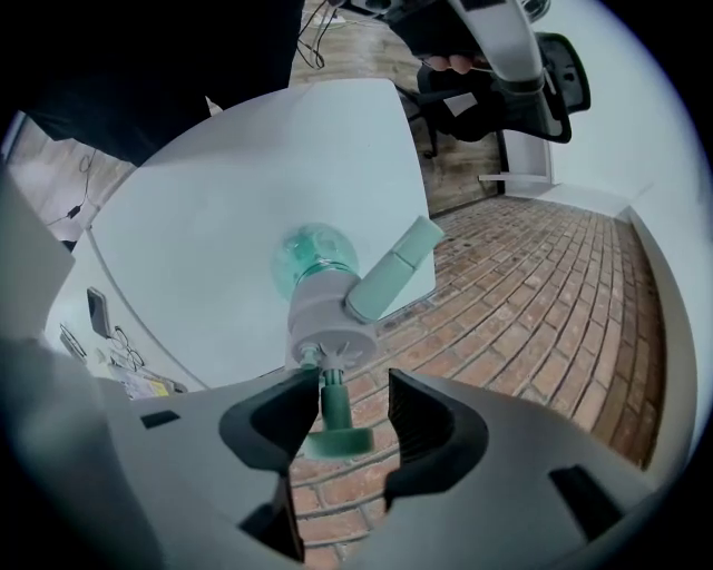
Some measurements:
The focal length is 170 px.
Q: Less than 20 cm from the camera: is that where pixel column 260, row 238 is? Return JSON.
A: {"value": false}
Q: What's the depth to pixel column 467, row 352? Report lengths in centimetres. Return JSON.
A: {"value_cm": 31.4}
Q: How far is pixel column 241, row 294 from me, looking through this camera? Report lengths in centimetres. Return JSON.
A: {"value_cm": 32.8}
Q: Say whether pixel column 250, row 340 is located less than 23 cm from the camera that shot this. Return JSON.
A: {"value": false}
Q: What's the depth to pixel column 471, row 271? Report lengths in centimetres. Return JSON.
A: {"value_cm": 52.8}
